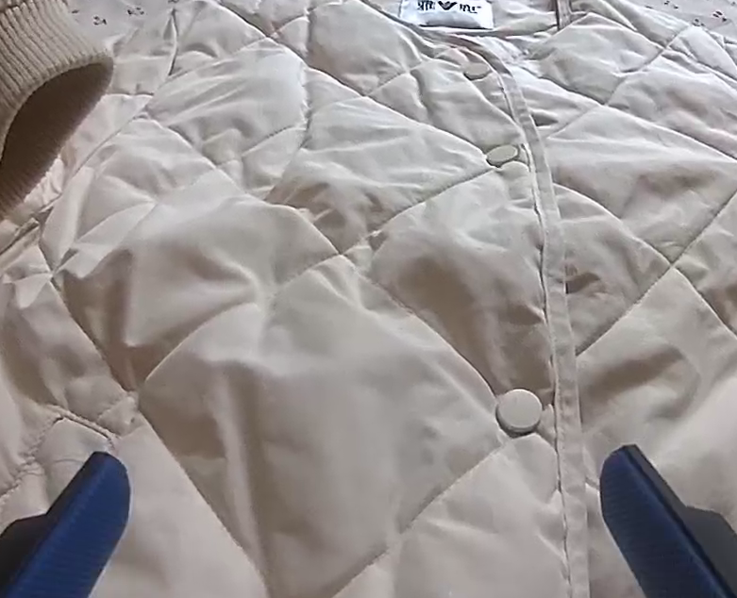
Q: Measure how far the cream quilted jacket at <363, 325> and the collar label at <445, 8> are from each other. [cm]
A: Somewhere around 30.1 centimeters.
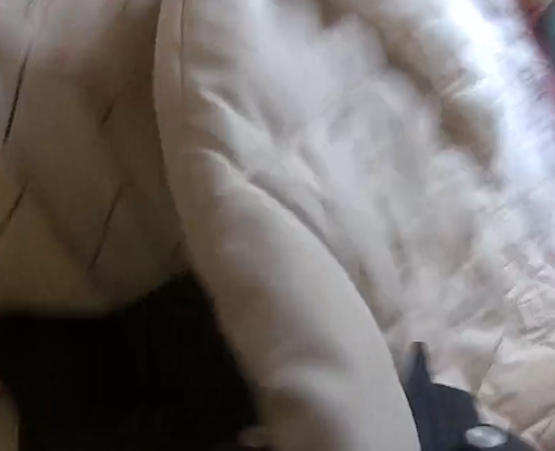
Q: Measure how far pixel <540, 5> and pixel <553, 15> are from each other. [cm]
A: Somewhere around 11.1 centimeters.
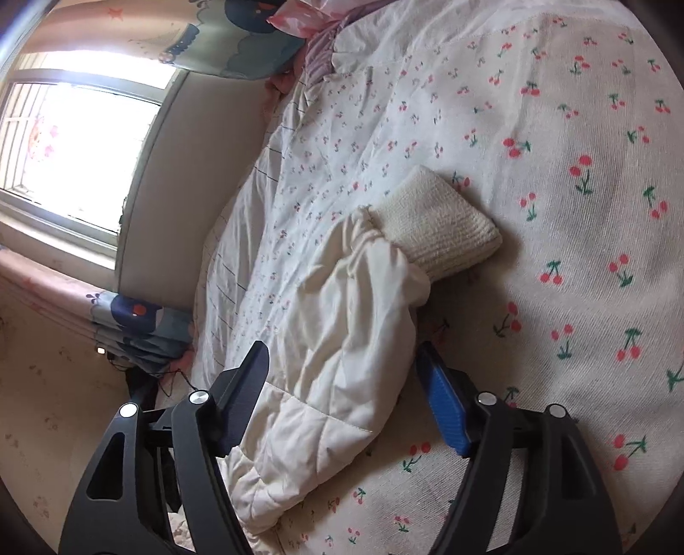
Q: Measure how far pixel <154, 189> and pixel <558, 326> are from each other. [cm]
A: Somewhere around 103.6 centimeters.
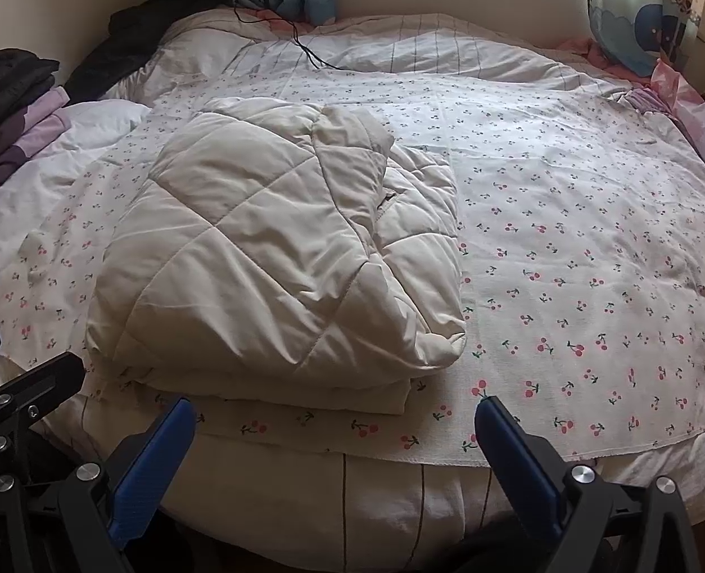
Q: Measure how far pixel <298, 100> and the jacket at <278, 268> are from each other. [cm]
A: Somewhere around 55.7 centimeters.
